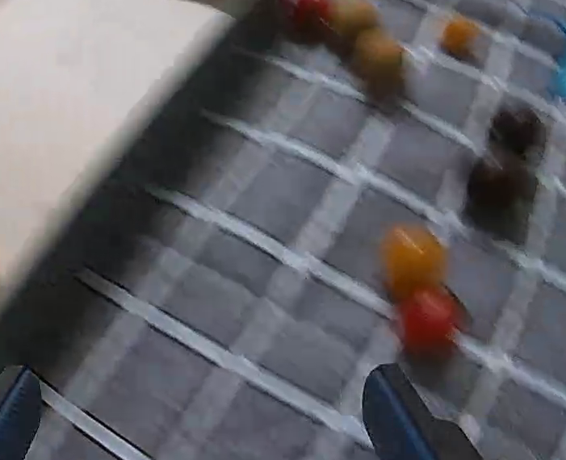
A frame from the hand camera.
<question>Find the distance between the spot at pixel 153,63 and the camera. Answer in centimeters. Return JSON.</question>
<answer>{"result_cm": 22.3}</answer>
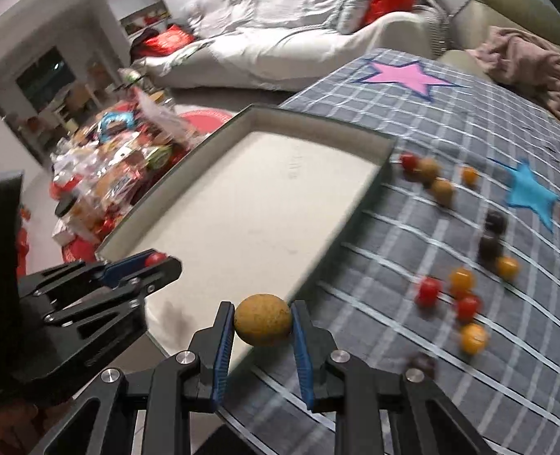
<question>Find the distance between the spot at pixel 452,284 and the camera. Answer in centimeters. Return JSON.</question>
<answer>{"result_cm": 16.3}</answer>
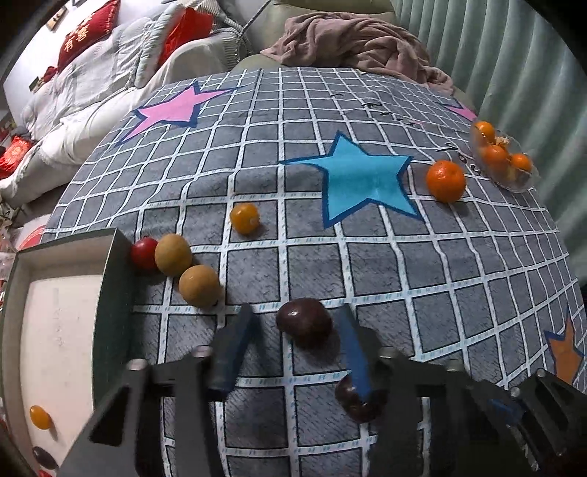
<question>Find the distance between the spot at pixel 145,327 and the camera. Answer in centimeters. Return JSON.</question>
<answer>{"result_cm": 11.8}</answer>
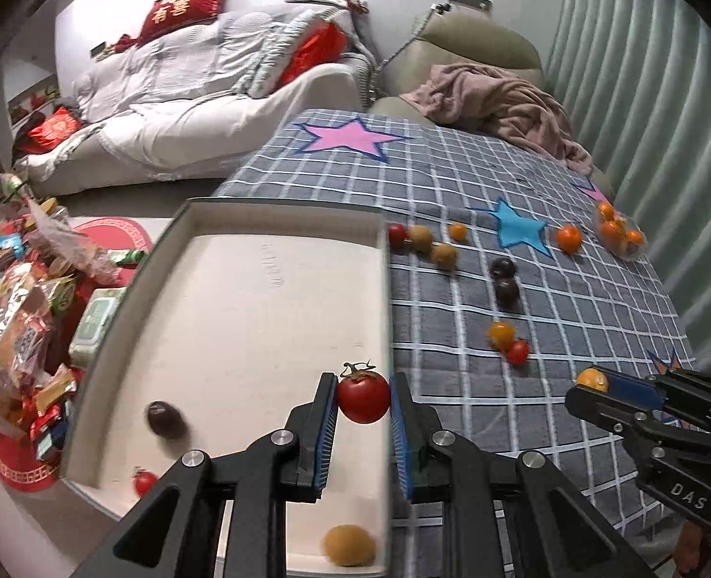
<question>Find the distance between the spot at pixel 178,260 and the camera. Answer in centimeters. Return JSON.</question>
<answer>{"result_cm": 25.8}</answer>
